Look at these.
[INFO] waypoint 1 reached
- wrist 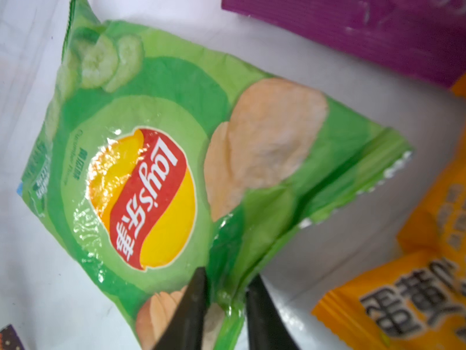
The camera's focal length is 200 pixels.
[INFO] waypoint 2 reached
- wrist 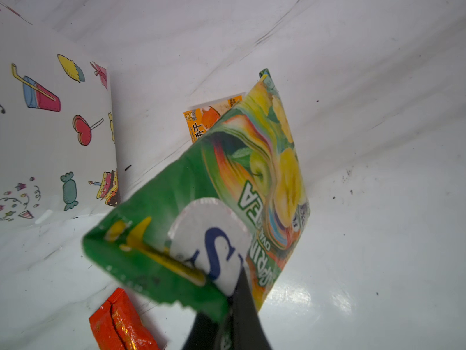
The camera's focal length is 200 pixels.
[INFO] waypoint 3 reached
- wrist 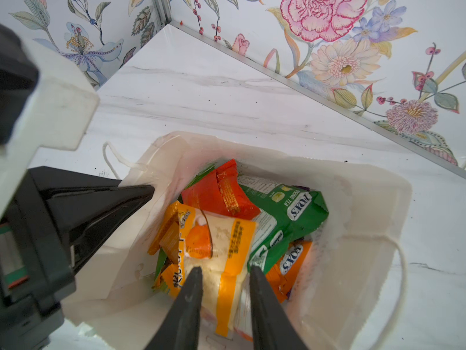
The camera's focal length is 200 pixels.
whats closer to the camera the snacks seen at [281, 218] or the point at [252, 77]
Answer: the snacks seen at [281, 218]
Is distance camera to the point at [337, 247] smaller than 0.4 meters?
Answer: yes
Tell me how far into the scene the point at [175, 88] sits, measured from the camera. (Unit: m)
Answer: 0.504 meters
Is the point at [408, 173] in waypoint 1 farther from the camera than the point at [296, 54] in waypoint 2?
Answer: no
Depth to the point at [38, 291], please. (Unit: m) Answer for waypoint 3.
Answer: 0.084 meters
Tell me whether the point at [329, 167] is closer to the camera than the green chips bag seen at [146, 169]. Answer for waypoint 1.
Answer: yes
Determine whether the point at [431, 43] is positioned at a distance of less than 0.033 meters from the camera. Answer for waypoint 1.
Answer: no
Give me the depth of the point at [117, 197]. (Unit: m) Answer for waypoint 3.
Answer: 0.138 meters
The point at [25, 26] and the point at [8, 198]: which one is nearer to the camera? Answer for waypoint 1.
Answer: the point at [25, 26]
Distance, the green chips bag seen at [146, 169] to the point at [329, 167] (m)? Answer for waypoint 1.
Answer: 0.098 meters
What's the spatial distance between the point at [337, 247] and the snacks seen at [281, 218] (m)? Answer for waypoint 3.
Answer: 0.056 meters
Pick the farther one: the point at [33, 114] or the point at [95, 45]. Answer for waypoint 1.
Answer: the point at [33, 114]
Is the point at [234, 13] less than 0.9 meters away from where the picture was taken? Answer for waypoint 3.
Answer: yes
